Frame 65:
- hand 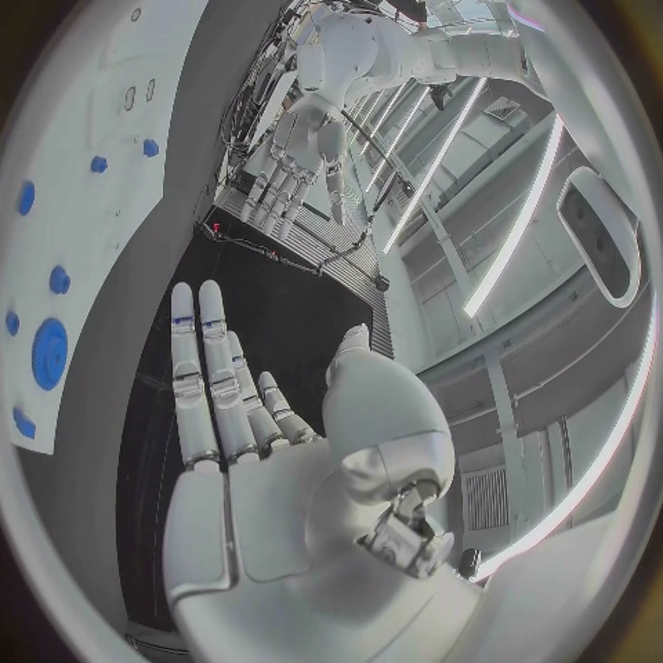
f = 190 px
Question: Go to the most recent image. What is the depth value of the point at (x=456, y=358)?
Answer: 5.4 ft, roughly.

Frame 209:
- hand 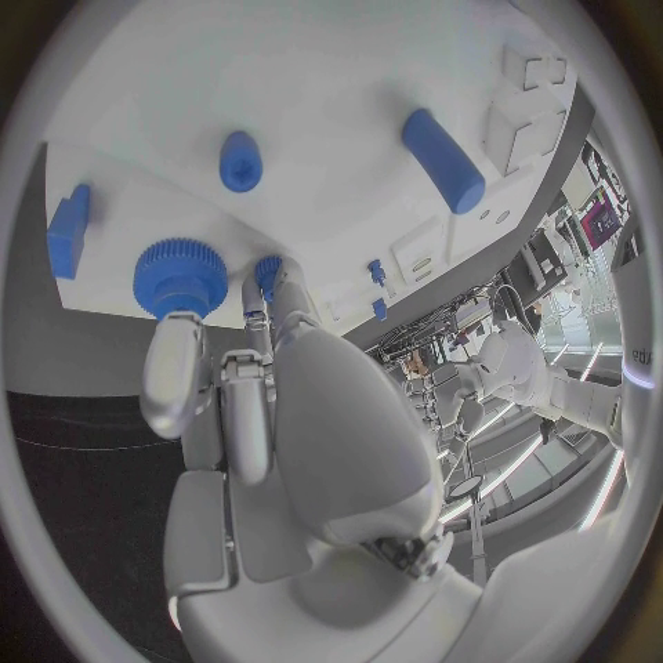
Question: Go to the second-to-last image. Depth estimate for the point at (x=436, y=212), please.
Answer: I'd say 8.8 ft.

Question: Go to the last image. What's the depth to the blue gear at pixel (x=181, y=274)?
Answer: It's about 0.3 ft away.

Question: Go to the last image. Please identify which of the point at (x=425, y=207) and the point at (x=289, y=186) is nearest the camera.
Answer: Pretty sure it's the point at (x=289, y=186).

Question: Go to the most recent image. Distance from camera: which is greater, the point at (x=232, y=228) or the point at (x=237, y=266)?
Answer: Farther: the point at (x=237, y=266)

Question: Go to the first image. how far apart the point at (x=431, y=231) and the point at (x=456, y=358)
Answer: Best guess: 7.0 ft.

